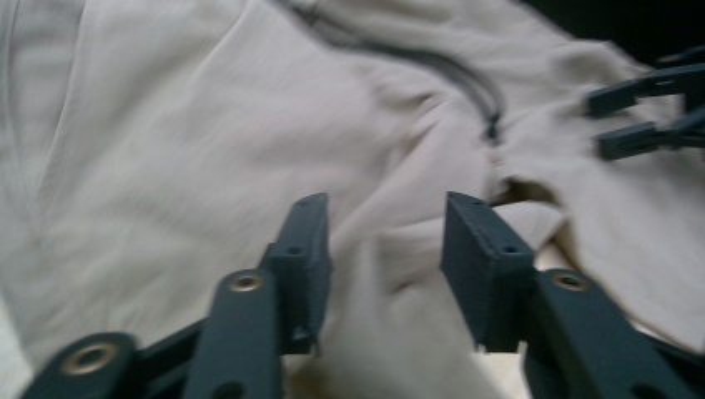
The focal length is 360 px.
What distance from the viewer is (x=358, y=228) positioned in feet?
0.61

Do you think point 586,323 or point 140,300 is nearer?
point 586,323

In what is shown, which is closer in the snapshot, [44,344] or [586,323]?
[586,323]

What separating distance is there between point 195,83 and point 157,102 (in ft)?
0.09

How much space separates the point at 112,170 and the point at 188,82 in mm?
83

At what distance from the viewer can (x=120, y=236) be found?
6.50 inches

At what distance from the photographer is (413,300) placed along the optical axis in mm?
176

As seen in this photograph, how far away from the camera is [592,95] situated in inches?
11.48

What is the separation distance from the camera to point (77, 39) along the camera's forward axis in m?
0.24

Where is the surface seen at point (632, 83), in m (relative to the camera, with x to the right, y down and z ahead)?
(0.218, -0.089, 0.276)

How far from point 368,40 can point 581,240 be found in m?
0.23

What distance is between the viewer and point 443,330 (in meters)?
0.17

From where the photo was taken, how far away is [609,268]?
0.22 m

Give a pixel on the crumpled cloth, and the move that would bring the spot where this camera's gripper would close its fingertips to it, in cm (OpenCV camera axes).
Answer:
[150,150], offset (-12.2, -3.4, 8.7)

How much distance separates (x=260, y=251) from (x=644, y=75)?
1.022 feet

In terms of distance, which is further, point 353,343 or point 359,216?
point 359,216

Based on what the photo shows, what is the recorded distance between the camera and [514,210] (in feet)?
0.73

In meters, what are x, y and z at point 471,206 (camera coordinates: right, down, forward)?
(0.031, 0.002, 0.093)
